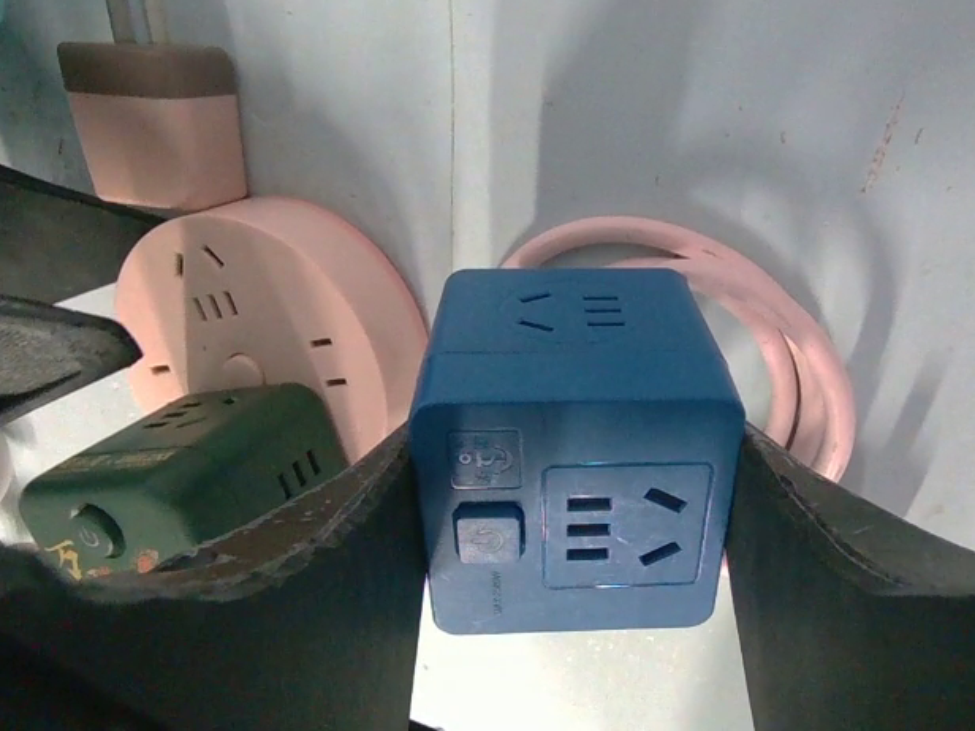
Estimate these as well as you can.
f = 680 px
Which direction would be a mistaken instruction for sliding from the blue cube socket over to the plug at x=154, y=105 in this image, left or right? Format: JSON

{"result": "right"}

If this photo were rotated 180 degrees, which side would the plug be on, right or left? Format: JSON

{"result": "right"}

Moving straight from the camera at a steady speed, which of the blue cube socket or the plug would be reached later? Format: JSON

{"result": "the plug"}

